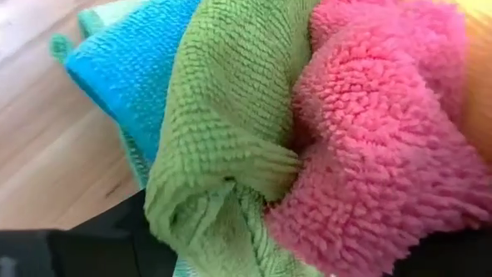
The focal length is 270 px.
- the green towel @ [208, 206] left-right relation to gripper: left
